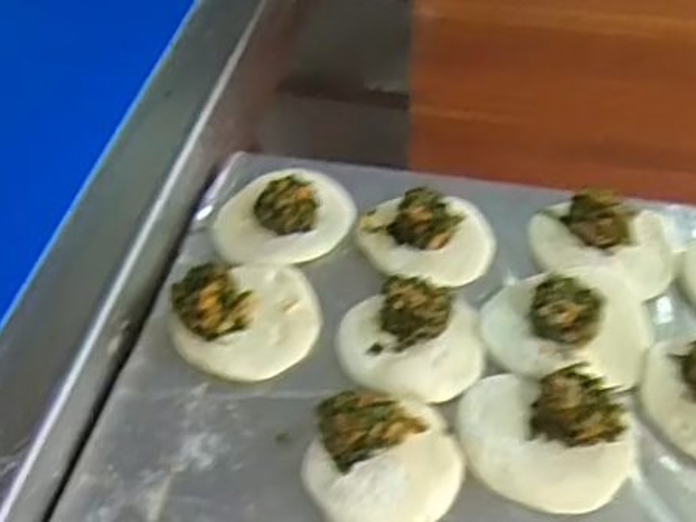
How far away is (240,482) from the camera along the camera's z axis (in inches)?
19.43

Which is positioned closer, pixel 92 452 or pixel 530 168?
pixel 92 452

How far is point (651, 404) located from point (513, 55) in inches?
28.57

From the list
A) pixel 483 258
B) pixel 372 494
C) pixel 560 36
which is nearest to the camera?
pixel 372 494

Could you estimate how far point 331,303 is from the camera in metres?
0.581

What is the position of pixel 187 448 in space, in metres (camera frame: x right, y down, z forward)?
(-0.095, 0.110, 0.508)

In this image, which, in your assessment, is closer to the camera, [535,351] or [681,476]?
[681,476]

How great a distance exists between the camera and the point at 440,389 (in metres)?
0.525

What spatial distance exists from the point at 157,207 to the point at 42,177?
32.1 centimetres

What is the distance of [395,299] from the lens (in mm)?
548

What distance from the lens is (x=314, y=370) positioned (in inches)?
21.40

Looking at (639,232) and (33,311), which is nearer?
(33,311)

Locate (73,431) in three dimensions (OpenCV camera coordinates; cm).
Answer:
(-16.3, 10.1, 51.3)

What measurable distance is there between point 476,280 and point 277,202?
5.80 inches

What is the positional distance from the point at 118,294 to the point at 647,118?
2.873 feet

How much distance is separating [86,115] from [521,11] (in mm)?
566

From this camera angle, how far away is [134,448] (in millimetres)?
512

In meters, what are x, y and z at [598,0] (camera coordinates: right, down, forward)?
(0.315, -0.326, 1.094)

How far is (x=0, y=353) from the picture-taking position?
508 mm

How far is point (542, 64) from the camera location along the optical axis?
3.795 ft

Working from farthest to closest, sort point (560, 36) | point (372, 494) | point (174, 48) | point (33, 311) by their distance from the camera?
point (560, 36)
point (174, 48)
point (33, 311)
point (372, 494)

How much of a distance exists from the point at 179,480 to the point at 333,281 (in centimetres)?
17.3

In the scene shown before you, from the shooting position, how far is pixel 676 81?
1151 mm
